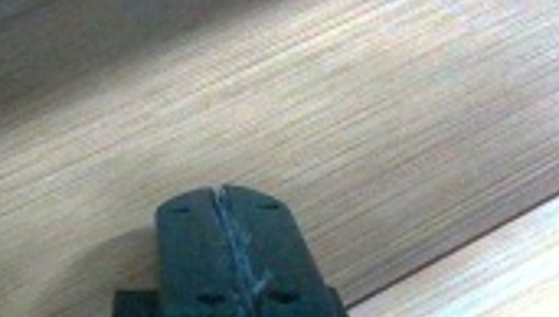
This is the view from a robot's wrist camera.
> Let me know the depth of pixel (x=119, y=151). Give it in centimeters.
12.4 centimeters
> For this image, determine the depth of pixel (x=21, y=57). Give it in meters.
0.134 meters
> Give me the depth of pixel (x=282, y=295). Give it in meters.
0.078 meters
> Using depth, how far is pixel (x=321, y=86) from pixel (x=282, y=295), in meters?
0.064 meters
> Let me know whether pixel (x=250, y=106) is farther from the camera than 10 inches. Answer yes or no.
no
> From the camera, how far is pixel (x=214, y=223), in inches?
3.5 inches
